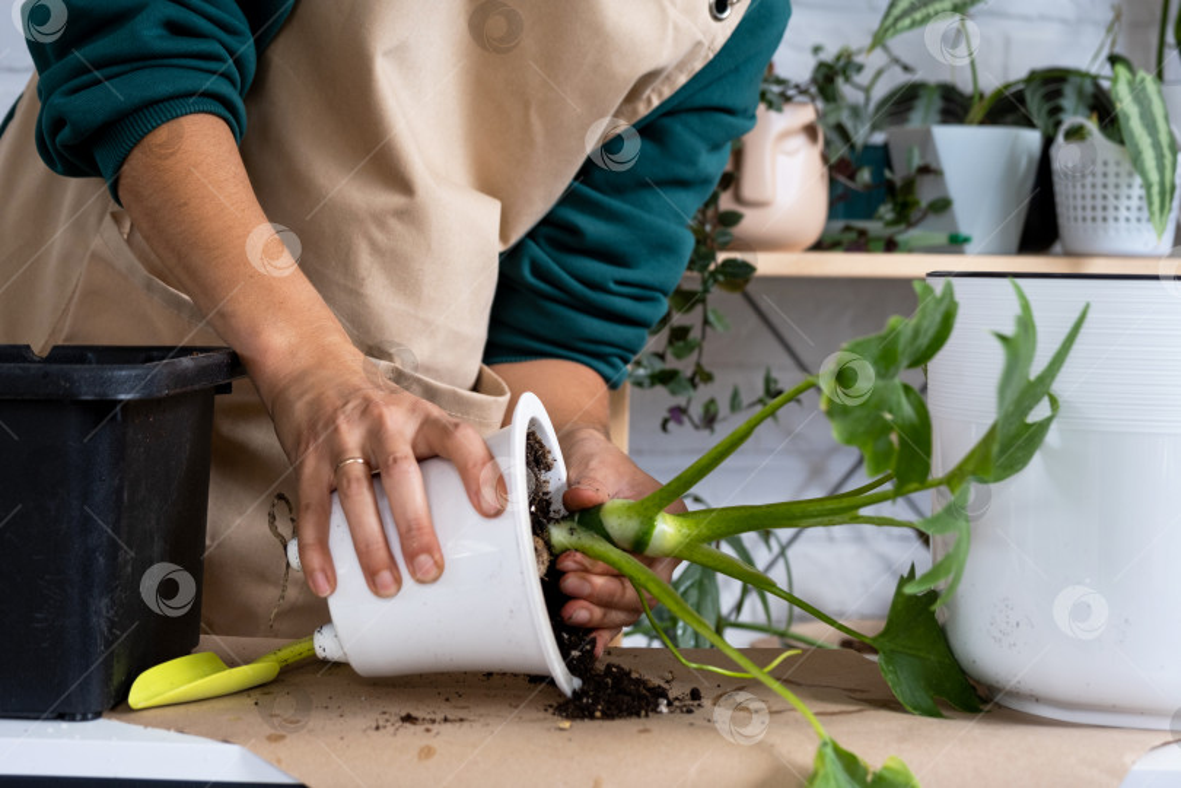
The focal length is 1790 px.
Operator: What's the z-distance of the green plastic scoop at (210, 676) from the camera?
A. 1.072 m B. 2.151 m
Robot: A.
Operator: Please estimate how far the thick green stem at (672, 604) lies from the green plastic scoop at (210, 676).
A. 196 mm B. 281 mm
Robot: B.
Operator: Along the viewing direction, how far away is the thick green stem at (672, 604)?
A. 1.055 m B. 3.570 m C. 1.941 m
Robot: A.
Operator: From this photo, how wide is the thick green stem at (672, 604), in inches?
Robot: 0.4 in
